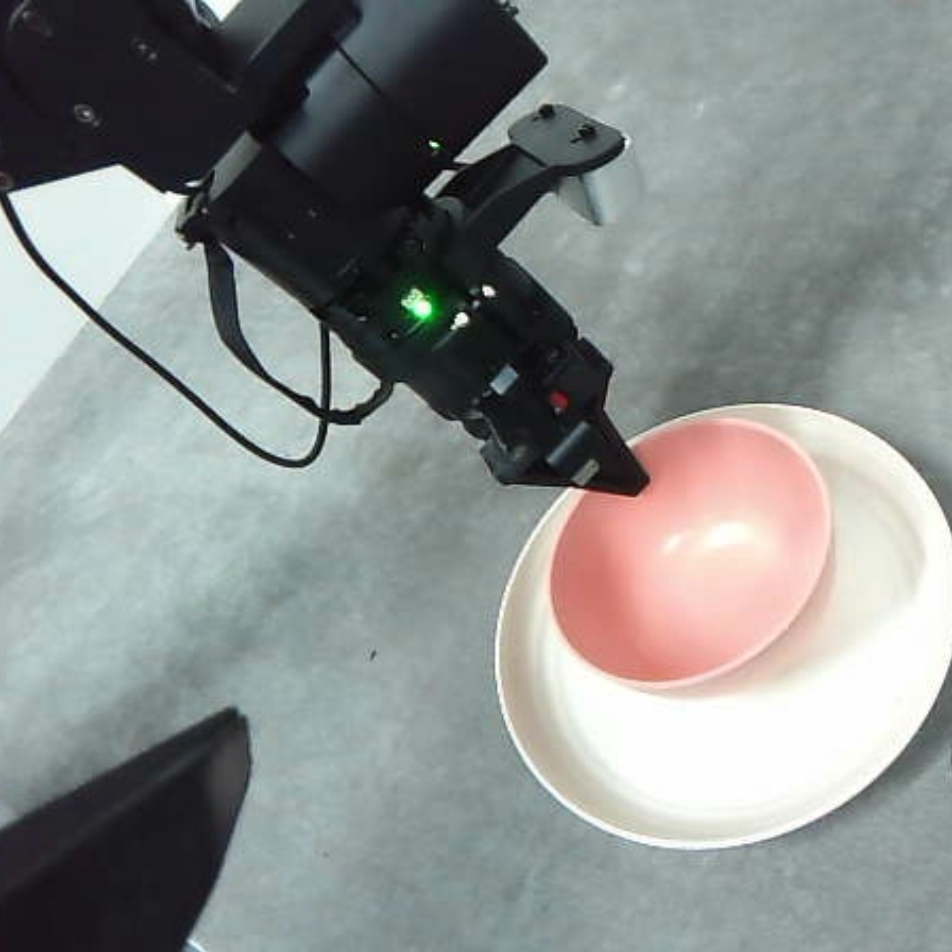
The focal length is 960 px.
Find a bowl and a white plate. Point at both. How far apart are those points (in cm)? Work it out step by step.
Bowl: at (685, 574), depth ≈ 43.4 cm
White plate: at (738, 759), depth ≈ 37.9 cm
Offset in the image plane ≈ 7.1 cm
Depth offset = 43.4 − 37.9 = 5.5 cm
Total distance = √(offset in the image plane² + depth offset²) = √(7.1² + 5.5²) = 9.0 cm
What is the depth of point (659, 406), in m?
0.507
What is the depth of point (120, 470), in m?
0.691
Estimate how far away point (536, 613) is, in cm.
44.7
